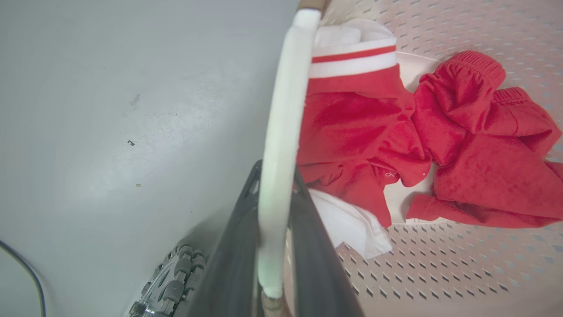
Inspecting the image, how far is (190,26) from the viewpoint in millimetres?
287
